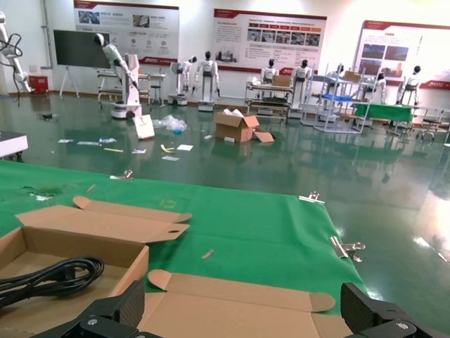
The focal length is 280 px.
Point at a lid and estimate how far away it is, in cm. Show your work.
Location: (58, 217)
Edge pixels: (26, 212), (179, 234)
Apparent size = sqrt((179 - 26)**2 + (234 - 212)**2) = 155 px
True size ~ 32.1 cm
Distance from the camera = focal length * true size / apparent size = 280 * 32.1 / 155 = 58.0 cm
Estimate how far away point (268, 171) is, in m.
3.319
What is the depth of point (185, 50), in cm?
628.7
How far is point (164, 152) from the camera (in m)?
3.673
